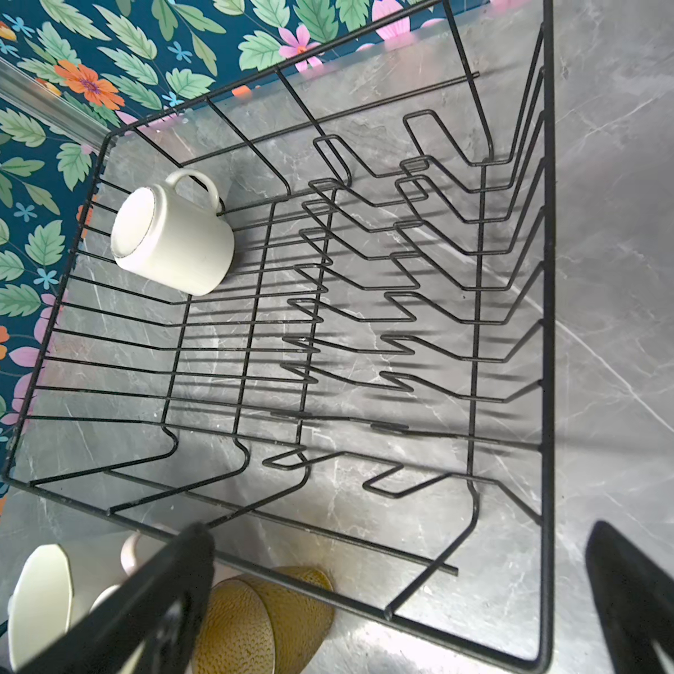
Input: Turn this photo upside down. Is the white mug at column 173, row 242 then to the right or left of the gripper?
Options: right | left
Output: right
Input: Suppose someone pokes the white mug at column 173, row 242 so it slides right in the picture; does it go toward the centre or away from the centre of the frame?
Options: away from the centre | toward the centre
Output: toward the centre
